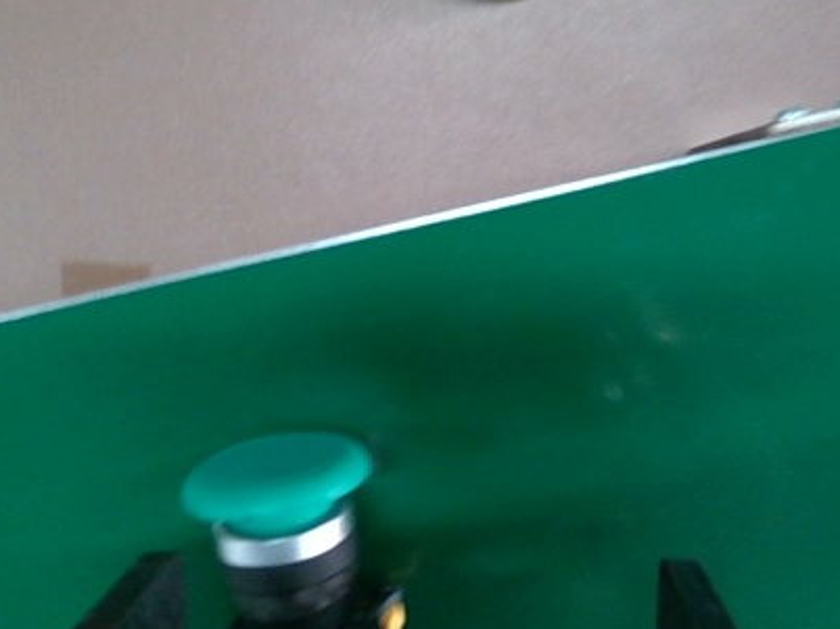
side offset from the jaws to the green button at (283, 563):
left by 3.1 centimeters
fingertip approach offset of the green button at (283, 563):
0.8 centimeters
